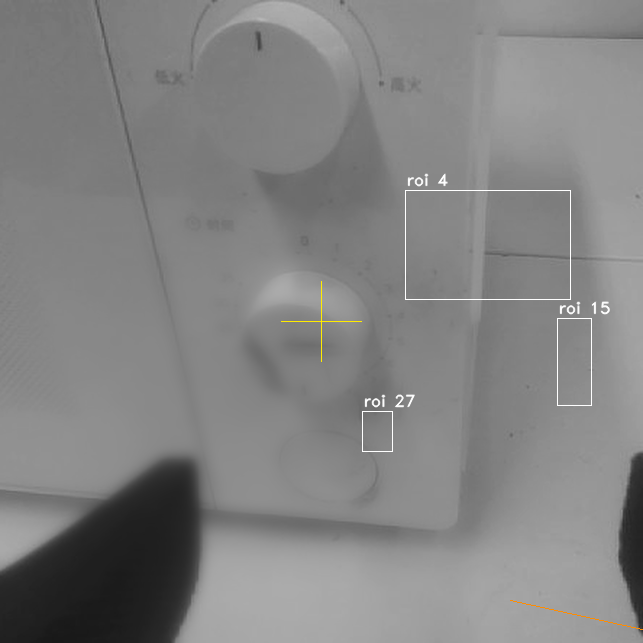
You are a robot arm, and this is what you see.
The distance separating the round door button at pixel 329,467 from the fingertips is 141 mm.
